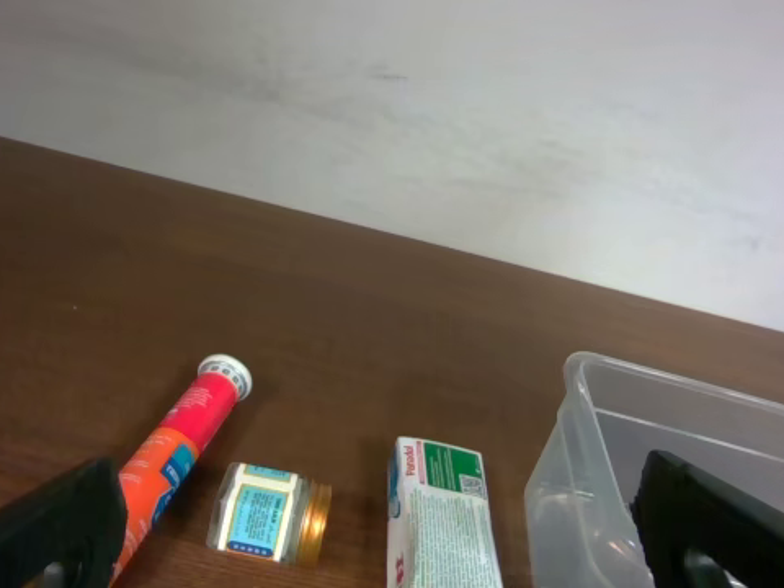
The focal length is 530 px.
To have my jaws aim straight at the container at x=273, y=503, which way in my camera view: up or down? I'd say down.
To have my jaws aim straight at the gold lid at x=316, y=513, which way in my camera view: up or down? I'd say down.
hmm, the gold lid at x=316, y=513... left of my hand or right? For the gold lid at x=316, y=513, it's left.
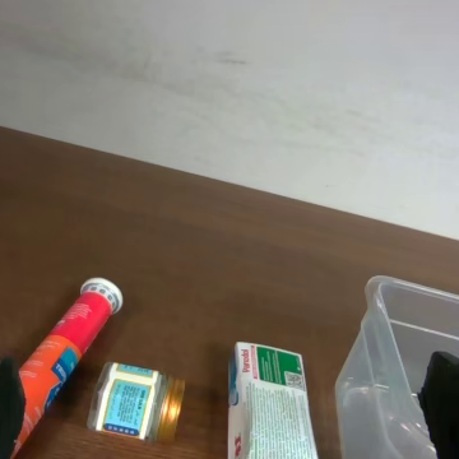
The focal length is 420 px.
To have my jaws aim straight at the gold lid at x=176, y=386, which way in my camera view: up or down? I'd say down.
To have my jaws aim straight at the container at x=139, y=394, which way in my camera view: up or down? I'd say down.
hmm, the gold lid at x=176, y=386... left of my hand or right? For the gold lid at x=176, y=386, it's left.
